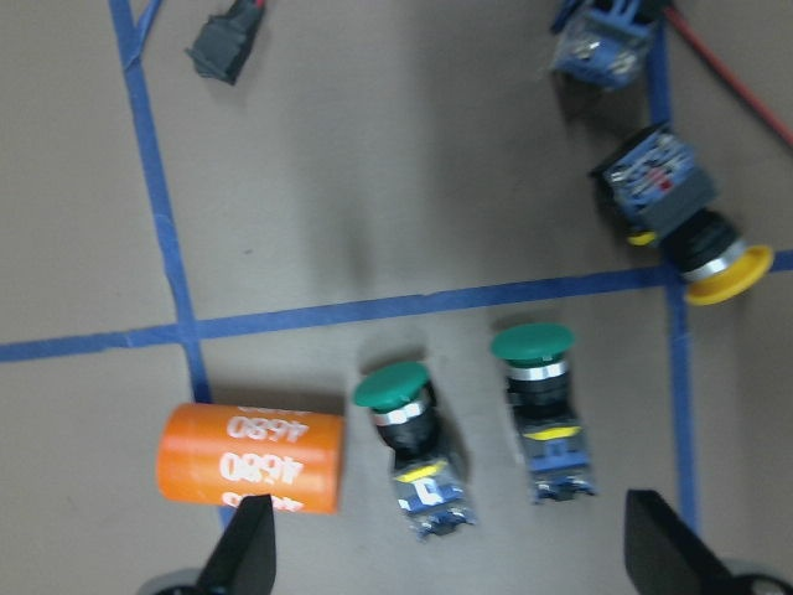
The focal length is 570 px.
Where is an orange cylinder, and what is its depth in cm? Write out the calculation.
Pixel: (224, 453)
Endpoints: (159, 449), (339, 465)
Apparent size = sqrt((339 - 159)^2 + (465 - 449)^2) = 181 px
Real size ≈ 8.1 cm
Depth = focal length * real size / apparent size = 570 * 8.1 / 181 = 25.5 cm
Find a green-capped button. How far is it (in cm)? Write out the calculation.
Pixel: (394, 384)
Endpoints: (357, 404), (427, 369)
Apparent size = sqrt((427 - 357)^2 + (404 - 369)^2) = 78 px
Real size ≈ 3.6 cm
Depth = focal length * real size / apparent size = 570 * 3.6 / 78 = 26.3 cm
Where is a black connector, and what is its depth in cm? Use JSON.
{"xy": [218, 52], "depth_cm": 25.2}
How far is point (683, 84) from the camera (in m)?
0.26
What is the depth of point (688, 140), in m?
0.27
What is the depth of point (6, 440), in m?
0.31
